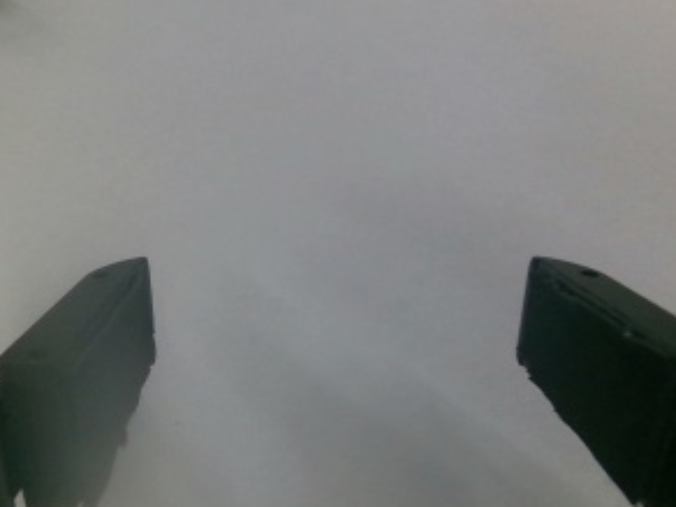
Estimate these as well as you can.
Report the depth value at point (487,63). In centimetres, please. Reply in plain English.
Relative to the camera, point (487,63) sits at a depth of 22.4 cm.
What's the distance from my viewpoint to point (371,341), in centimetres? Reply in plain English.
The distance between the camera and point (371,341) comes out to 14.3 cm.
What's the distance to point (26,306) from the camera position, in centimetres? Reply in plain English.
The photo places point (26,306) at a depth of 14.6 cm.
Need depth of point (575,246) from the camera. In centimetres, please. Reply in plain English.
Looking through the camera, point (575,246) is about 16.4 cm away.
Please tell me the depth of point (17,241) as seen from the camera. In centimetres, please. Reply in plain English.
Relative to the camera, point (17,241) sits at a depth of 16.1 cm.
